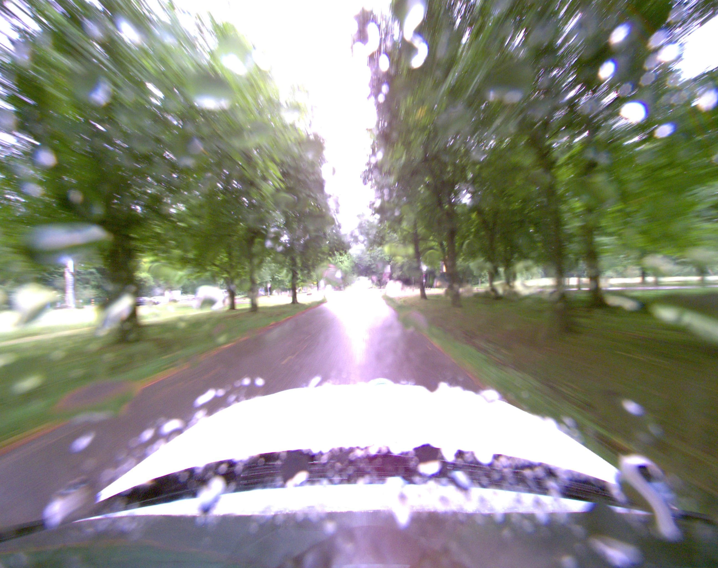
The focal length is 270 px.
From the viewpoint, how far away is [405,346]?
6469 mm

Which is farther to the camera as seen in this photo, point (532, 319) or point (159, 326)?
point (159, 326)

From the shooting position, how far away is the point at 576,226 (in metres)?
14.0

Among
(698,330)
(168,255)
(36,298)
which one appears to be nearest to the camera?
(698,330)

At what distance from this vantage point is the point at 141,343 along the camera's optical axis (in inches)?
317

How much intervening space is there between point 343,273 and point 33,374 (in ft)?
223

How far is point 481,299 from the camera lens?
76.7 ft

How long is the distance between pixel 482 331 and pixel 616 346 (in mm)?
3878

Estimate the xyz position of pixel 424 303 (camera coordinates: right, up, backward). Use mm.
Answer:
(5002, -1727, -22278)

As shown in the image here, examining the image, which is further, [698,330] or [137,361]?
[698,330]

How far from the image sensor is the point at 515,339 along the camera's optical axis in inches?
311

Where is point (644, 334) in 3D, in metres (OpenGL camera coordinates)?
(7.53, -1.38, -7.21)

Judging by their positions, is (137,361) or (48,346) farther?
(48,346)

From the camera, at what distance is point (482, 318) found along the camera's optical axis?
11607mm

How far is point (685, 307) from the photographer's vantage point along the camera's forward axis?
30.7ft

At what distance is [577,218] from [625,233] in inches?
88.8

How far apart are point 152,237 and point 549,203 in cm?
1248

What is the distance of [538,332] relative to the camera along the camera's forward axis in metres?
7.98

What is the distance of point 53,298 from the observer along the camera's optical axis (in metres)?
61.7

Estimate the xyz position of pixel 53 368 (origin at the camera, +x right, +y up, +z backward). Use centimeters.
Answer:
(-692, -189, -599)

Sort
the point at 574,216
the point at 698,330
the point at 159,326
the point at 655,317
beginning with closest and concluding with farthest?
the point at 698,330
the point at 655,317
the point at 159,326
the point at 574,216

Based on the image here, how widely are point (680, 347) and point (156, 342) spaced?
13370mm

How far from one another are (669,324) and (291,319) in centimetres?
1331
